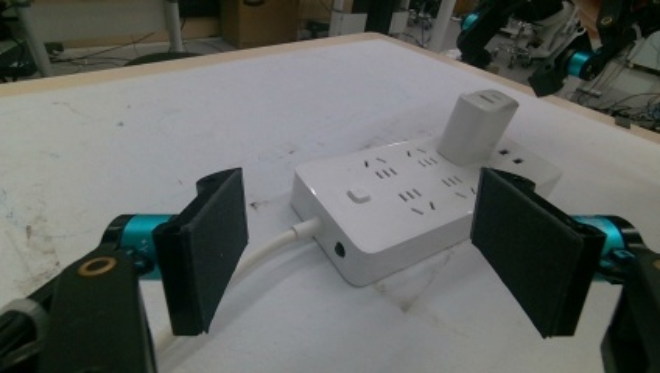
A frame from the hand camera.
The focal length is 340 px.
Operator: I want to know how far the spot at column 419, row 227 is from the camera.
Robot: 19.9 cm
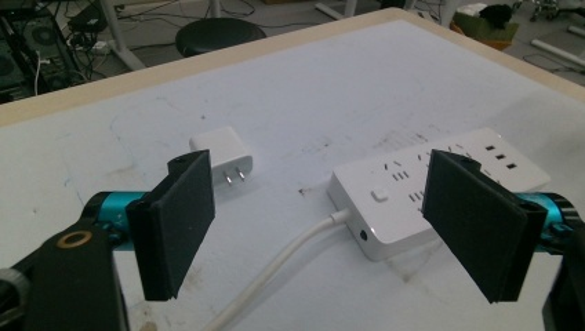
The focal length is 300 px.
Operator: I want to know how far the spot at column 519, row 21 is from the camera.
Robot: 295.1 cm
